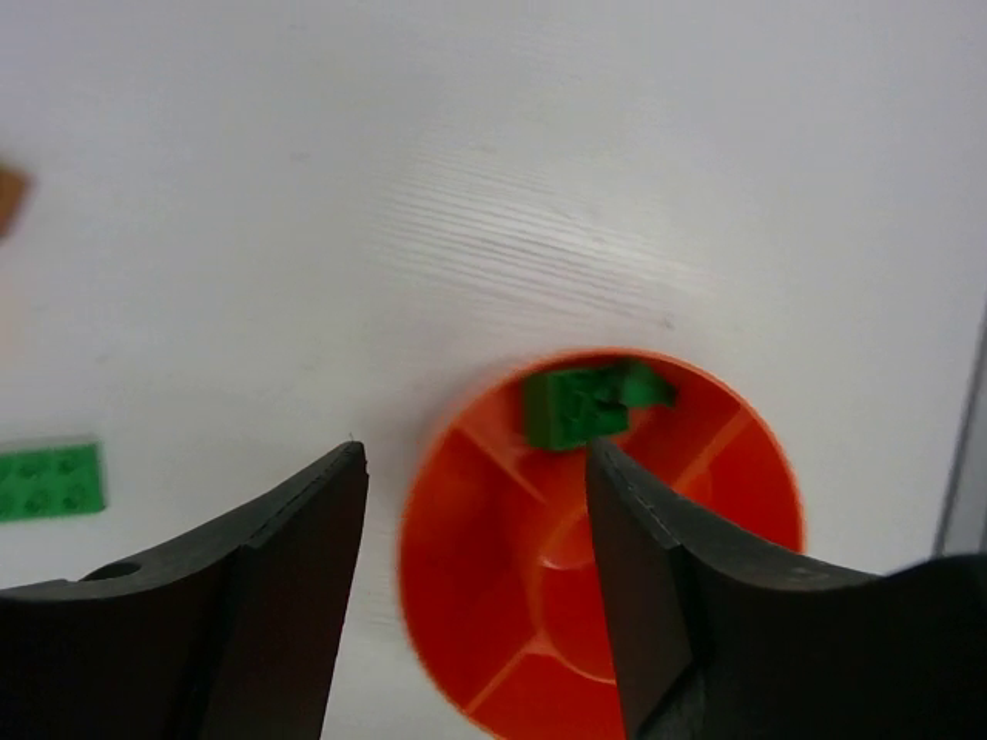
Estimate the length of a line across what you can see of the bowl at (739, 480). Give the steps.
True size ≈ 14.4 cm
Edge pixels: (437, 685), (723, 384)
Apparent size = √((723 − 437)² + (685 − 384)²) = 415 px
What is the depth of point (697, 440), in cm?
22.0
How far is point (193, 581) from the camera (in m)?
0.07
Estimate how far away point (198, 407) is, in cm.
28.5
